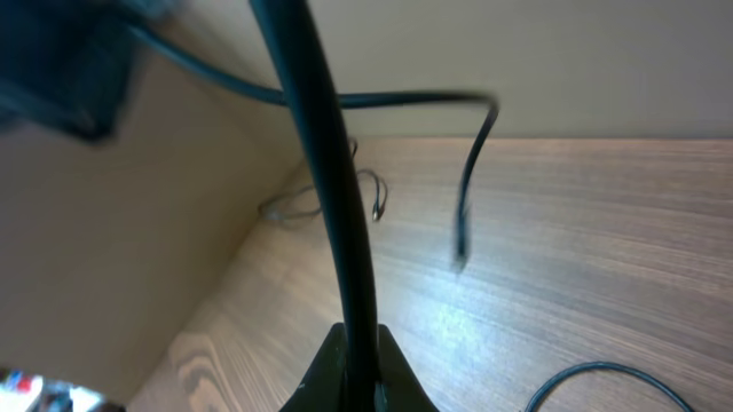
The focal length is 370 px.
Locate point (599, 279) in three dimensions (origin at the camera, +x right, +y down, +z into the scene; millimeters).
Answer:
(246, 77, 382)

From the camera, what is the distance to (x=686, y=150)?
0.400 m

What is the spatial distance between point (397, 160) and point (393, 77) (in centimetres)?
16.9

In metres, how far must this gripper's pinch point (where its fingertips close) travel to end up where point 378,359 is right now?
0.024

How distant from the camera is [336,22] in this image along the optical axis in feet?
1.884

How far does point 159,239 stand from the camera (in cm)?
82.2

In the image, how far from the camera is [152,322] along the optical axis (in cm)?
83.4

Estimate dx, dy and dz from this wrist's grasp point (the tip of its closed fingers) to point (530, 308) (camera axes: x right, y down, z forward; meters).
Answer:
(0.186, 0.079, 0.313)

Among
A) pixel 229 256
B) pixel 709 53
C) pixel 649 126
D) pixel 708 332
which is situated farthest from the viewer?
pixel 229 256

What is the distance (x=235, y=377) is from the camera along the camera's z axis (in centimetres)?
65.5

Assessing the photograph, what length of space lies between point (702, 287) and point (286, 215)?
732mm

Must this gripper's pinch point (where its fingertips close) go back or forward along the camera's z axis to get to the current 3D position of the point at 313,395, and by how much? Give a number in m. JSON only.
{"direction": "back", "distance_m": 0.035}

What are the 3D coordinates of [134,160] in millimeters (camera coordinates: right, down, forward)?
(-482, -94, 780)

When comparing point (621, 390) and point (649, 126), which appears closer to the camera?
point (621, 390)

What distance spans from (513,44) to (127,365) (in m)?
0.967

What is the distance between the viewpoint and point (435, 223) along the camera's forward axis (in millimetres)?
571

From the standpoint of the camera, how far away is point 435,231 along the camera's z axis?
56.2 cm

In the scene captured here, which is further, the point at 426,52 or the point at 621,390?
the point at 426,52

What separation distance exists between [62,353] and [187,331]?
0.752 ft

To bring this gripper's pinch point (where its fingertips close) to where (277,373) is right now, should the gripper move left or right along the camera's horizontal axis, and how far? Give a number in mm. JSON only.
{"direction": "left", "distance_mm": 137}

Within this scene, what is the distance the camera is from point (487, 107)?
1.806 ft

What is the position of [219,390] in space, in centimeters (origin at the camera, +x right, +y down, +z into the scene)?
(-25.7, 33.3, 66.1)

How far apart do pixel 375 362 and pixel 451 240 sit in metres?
0.477

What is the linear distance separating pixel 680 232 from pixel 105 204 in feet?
3.041

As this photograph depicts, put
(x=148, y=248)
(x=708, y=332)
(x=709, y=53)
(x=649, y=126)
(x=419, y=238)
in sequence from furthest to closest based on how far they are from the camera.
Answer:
1. (x=148, y=248)
2. (x=419, y=238)
3. (x=649, y=126)
4. (x=709, y=53)
5. (x=708, y=332)

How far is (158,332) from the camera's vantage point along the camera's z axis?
2.774ft

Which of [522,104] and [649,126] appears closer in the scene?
[649,126]
